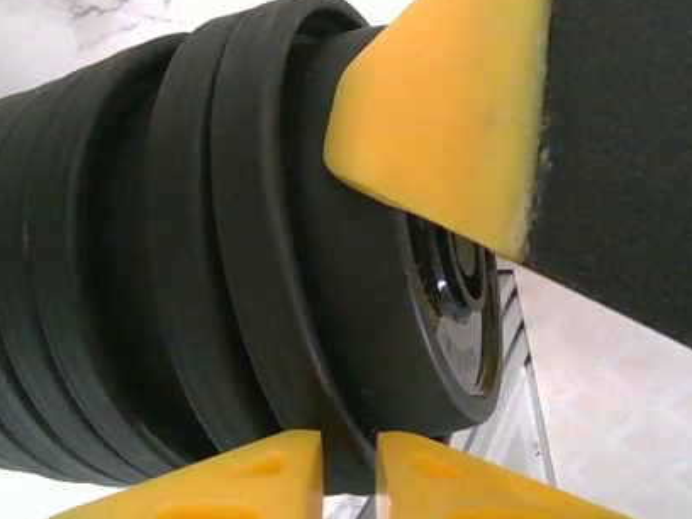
L/R of the top lid at (x=435, y=363) w.r.t. gripper ... right
